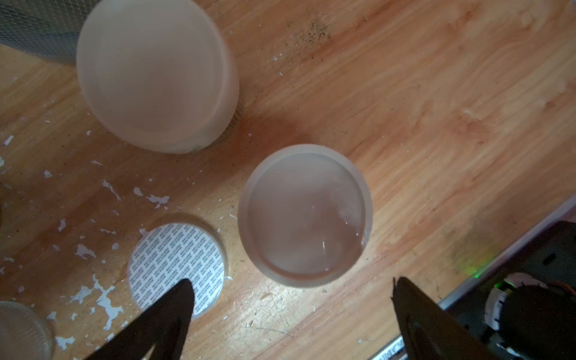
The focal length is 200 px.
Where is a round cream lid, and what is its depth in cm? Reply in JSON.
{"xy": [304, 215], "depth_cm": 12.8}
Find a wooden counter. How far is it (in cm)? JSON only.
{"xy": [436, 124], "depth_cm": 20.2}
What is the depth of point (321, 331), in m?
0.20
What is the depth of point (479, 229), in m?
0.21
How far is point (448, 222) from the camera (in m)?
0.20
